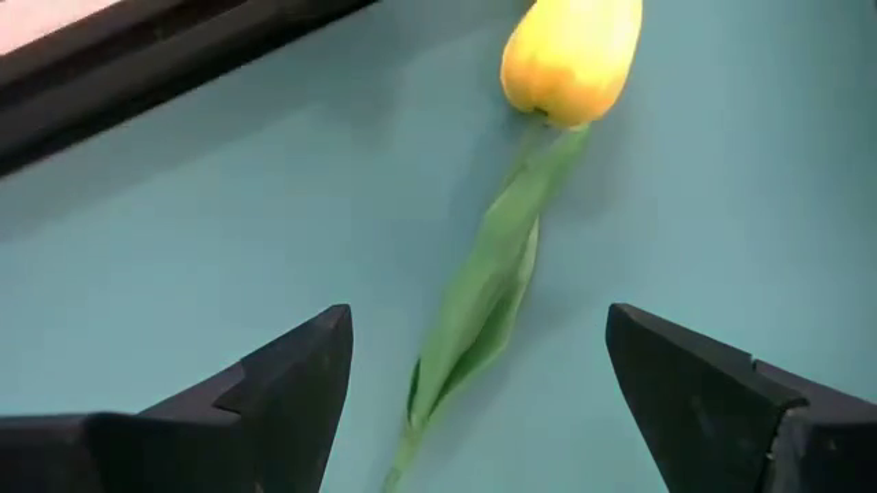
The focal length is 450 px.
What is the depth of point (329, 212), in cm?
14.8
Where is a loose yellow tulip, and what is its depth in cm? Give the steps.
Pixel: (573, 55)
Edges: (502, 63), (632, 63)
Span in the image = 632 - 502 = 130 px
True span ≈ 3.7 cm
Depth = focal length · true span / span in the image = 450 · 3.7 / 130 = 12.8 cm
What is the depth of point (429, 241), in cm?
15.0
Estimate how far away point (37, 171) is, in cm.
14.1
